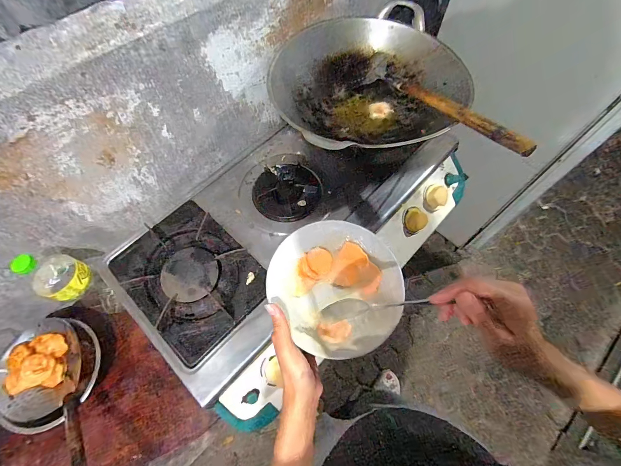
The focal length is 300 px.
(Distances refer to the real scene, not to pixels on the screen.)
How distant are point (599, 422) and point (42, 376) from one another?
0.85 metres

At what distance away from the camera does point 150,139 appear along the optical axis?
0.56 m

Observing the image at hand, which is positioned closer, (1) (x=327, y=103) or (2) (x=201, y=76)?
(2) (x=201, y=76)

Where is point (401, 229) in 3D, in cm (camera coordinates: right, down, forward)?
(19.8, -0.7, 64.9)

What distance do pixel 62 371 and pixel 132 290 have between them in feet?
0.81

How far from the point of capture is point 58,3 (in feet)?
1.45

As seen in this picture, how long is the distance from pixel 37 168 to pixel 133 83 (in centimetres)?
19.6

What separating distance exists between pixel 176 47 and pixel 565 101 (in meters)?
0.94

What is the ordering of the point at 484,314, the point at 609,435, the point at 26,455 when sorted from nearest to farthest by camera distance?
the point at 484,314
the point at 609,435
the point at 26,455

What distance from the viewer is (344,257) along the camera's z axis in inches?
15.65

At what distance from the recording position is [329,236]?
0.40m

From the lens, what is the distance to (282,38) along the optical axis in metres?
0.62

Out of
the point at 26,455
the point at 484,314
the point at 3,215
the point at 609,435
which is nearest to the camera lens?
the point at 484,314

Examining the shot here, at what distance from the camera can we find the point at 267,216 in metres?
0.60

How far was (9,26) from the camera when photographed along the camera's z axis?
42.5cm

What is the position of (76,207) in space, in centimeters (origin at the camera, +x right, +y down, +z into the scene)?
(-43.1, -4.7, 55.0)

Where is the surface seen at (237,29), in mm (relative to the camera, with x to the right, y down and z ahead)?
(-132, -369, 542)

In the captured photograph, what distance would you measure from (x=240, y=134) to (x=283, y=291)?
19.11 inches

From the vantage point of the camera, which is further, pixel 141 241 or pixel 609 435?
pixel 141 241

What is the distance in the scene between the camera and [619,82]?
71.3 cm

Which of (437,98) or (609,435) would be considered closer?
(609,435)

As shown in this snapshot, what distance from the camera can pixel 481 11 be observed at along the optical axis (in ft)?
2.66

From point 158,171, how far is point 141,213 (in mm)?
109
